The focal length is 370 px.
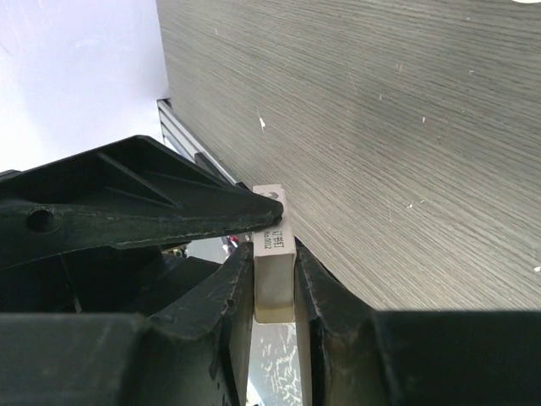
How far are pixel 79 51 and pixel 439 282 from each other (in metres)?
0.64

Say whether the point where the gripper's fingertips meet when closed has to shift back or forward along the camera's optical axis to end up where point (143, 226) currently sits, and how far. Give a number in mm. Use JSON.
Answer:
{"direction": "back", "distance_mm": 20}

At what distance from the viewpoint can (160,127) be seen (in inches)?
29.80

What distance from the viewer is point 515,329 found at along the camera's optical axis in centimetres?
3.2

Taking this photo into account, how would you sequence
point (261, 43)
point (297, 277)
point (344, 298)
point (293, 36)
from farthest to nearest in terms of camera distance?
point (261, 43), point (293, 36), point (297, 277), point (344, 298)

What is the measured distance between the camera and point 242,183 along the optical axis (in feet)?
1.54

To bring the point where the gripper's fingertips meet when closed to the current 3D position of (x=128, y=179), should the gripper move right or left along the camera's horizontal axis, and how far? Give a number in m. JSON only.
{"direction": "left", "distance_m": 0.059}

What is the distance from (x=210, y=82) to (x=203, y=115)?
2.62 inches

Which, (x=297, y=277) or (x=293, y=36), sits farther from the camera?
(x=293, y=36)

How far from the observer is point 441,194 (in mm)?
207

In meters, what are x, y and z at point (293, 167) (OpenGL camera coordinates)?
(0.022, 0.034, -0.346)

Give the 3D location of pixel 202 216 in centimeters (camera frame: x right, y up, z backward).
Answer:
(-2.5, -0.5, -13.3)

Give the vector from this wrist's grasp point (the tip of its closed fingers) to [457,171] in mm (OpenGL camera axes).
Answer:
(99, 37, -44)

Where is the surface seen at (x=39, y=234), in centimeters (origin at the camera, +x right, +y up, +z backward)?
(-7.5, -1.0, -12.0)

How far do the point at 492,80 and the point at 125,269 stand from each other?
192 mm

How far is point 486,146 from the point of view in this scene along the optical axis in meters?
0.17

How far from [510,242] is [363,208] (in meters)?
0.11

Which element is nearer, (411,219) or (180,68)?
(411,219)

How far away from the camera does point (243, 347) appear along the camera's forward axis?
9.6 centimetres

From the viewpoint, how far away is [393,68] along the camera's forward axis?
21.0 cm

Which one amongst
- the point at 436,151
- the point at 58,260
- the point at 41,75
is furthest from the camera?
the point at 41,75

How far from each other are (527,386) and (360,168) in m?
0.24

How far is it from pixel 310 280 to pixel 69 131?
69.8 centimetres

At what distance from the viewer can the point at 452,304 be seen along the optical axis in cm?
22.5

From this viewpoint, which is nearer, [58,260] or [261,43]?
[58,260]

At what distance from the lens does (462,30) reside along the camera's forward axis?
0.17 metres

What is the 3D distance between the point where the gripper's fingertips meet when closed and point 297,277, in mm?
35
